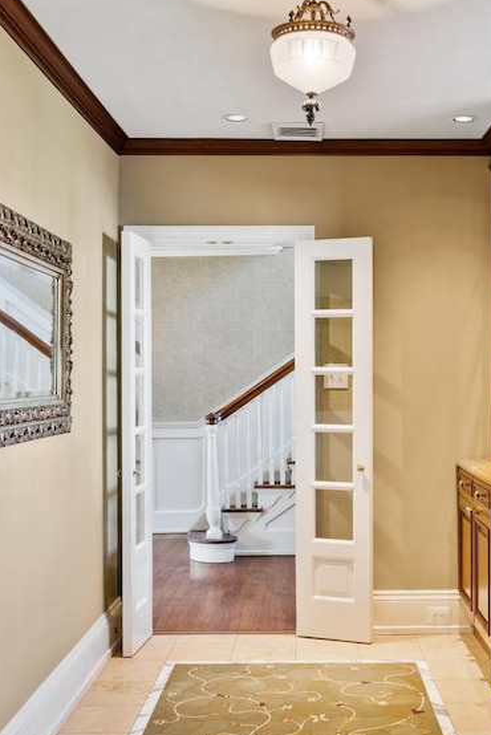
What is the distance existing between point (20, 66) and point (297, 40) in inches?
43.1

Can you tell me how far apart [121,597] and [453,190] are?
292 cm

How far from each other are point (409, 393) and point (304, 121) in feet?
5.16

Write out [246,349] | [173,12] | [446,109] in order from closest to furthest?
[173,12] < [446,109] < [246,349]

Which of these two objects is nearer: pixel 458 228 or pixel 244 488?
pixel 458 228

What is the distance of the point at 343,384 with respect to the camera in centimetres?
467

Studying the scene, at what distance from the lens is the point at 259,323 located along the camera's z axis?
8607 mm

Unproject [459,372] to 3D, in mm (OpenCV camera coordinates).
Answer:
(1212, 26, 4729)

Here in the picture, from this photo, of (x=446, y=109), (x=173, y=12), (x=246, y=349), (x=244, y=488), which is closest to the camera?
(x=173, y=12)

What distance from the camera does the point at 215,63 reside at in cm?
361

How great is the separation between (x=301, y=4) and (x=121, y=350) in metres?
2.24

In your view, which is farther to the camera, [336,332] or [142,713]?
[336,332]

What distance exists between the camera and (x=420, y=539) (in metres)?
4.71

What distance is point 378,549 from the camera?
473 cm

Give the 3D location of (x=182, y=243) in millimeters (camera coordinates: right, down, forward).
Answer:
(-353, -704, 4933)

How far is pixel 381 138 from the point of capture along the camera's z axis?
15.6 ft

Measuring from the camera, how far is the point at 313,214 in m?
4.83

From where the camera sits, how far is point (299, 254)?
469cm

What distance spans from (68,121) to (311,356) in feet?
5.71

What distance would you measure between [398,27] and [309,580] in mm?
2874

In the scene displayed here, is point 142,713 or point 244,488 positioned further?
point 244,488

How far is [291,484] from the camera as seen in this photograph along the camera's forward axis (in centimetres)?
705

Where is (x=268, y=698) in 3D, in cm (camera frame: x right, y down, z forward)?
(10, 148, 374)
